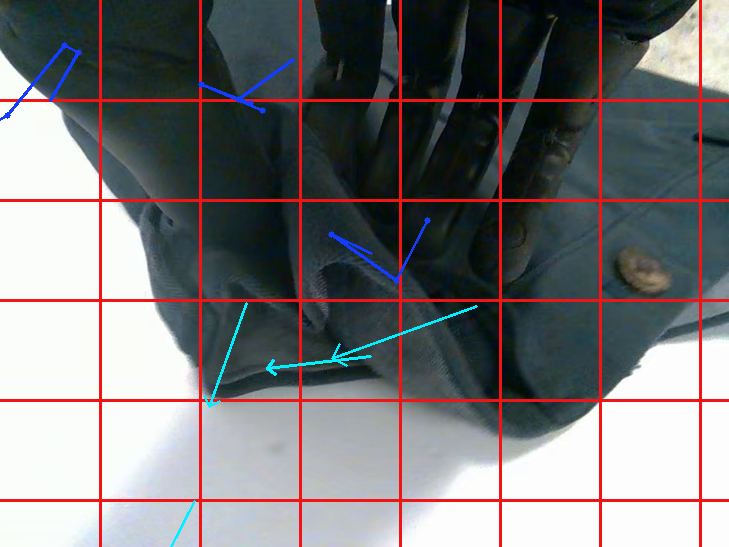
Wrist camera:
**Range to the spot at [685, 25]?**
22.6 inches

